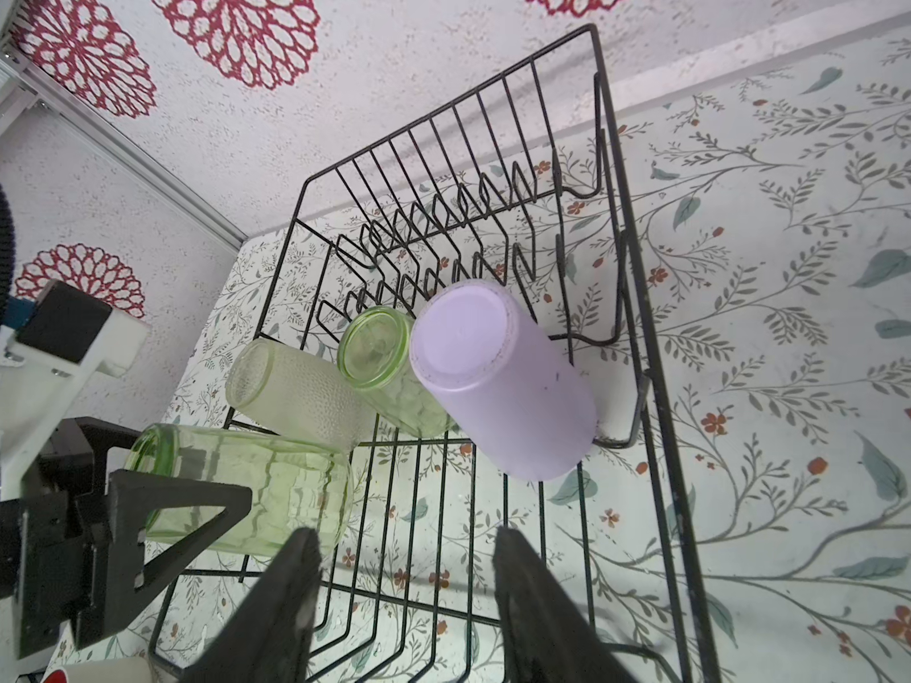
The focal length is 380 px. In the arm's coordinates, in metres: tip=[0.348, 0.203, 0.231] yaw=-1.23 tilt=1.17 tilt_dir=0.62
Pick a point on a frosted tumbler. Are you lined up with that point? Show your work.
Frosted tumbler: at (503, 380)
Going straight down, the gripper lands at: (592, 592)
Offset right in the picture ≈ 0.011 m (measured in the arm's xy plane; from this camera angle, the point appears left of the landing spot)
Offset up in the picture ≈ 0.071 m
Picture right, in the arm's axes = (cos(yaw), sin(yaw)) = (cos(-1.23), sin(-1.23)) = (0.334, -0.942)
Picture up, in the arm's axes = (-sin(yaw), cos(yaw)) = (0.942, 0.334)
Move = offset right × picture right + offset up × picture up = 0.011 × (0.334, -0.942) + 0.071 × (0.942, 0.334) = (0.071, 0.013) m
Goal = tip + move = (0.348, 0.203) + (0.071, 0.013) = (0.419, 0.216) m
Distance to move = √(0.071² + 0.013²) = 0.072 m
Lined up (within 0.02 m)? 0.072 ≥ 0.02, so no
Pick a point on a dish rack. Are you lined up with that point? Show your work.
Dish rack: at (412, 254)
Going straight down, the gripper lands at: (592, 592)
Offset right in the picture ≈ -0.110 m
Offset up in the picture ≈ 0.324 m
Picture right, in the arm's axes = (cos(yaw), sin(yaw)) = (cos(-1.23), sin(-1.23)) = (0.334, -0.942)
Picture up, in the arm's axes = (-sin(yaw), cos(yaw)) = (0.942, 0.334)
Move = offset right × picture right + offset up × picture up = -0.110 × (0.334, -0.942) + 0.324 × (0.942, 0.334) = (0.268, 0.212) m
Goal = tip + move = (0.348, 0.203) + (0.268, 0.212) = (0.616, 0.415) m
Distance to move = √(0.268² + 0.212²) = 0.342 m
Lined up (within 0.02 m)? 0.342 ≥ 0.02, so no
